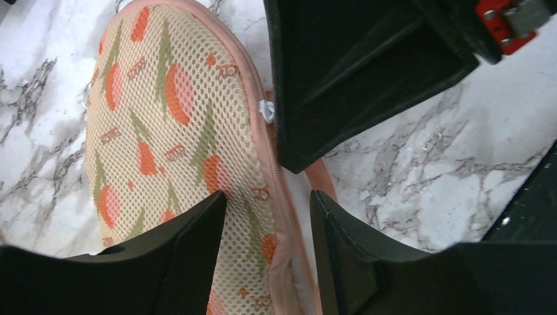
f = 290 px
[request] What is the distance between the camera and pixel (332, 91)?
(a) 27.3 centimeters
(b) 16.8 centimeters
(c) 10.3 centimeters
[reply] (c) 10.3 centimeters
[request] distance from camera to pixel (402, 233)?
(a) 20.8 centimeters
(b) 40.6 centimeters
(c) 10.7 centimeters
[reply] (a) 20.8 centimeters
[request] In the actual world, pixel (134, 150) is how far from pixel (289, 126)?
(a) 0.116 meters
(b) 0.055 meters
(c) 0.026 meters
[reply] (a) 0.116 meters
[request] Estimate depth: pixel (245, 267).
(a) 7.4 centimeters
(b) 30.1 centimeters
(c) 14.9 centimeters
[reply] (c) 14.9 centimeters
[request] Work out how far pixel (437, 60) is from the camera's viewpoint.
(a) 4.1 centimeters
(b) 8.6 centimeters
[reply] (b) 8.6 centimeters
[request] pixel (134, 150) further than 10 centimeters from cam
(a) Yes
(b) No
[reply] (a) Yes
